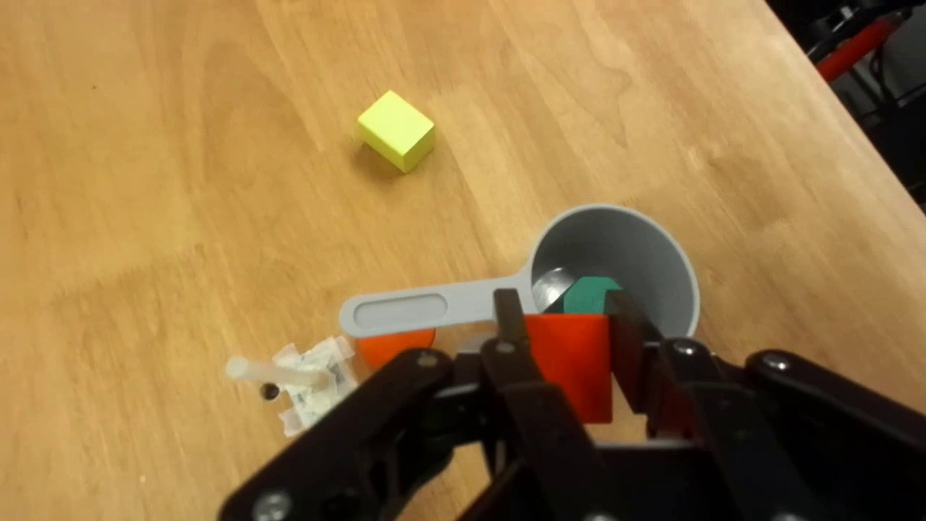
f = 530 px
Scanning upward from the bottom edge of the image, which of the yellow block at 396,129 or the green block at 583,301 do you hit last?
Answer: The yellow block.
Trimming the picture strip by strip from its bottom, does the yellow block at 396,129 survive longer than the handle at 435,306?
Answer: Yes.
Which direction, left or right from the camera's perspective, does the green block at 583,301 travel if someone pushes it directly toward the handle?
Answer: Left.
Going left to right through the image, is the green block at 583,301 the first of the green block at 583,301 and the handle you would count?
Answer: No.
